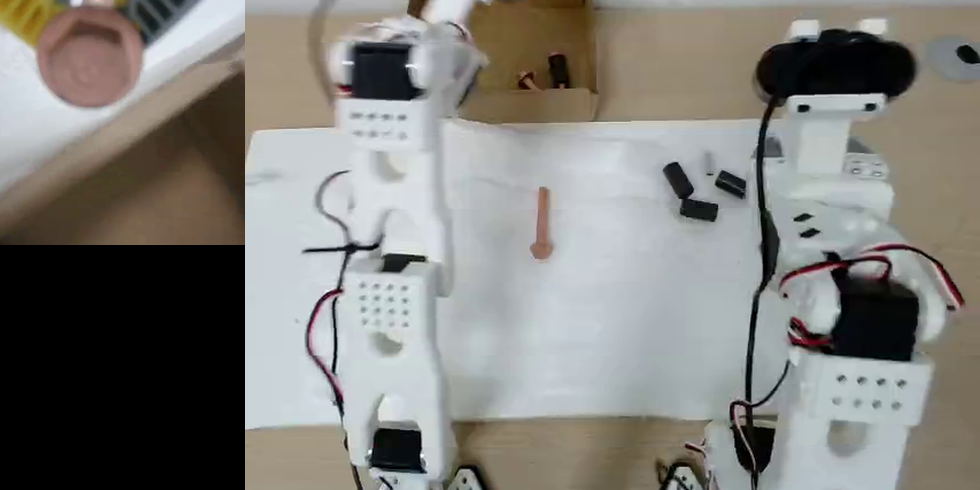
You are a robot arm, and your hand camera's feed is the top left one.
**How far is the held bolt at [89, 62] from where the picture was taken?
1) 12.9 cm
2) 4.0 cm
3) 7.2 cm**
3) 7.2 cm

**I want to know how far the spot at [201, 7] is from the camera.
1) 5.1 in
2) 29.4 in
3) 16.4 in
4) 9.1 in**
4) 9.1 in

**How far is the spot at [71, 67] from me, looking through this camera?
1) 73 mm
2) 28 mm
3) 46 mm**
1) 73 mm

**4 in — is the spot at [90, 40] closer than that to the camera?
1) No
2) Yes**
2) Yes

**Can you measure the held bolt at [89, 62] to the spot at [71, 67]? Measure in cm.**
0.6 cm

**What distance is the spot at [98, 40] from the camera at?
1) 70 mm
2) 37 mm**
1) 70 mm

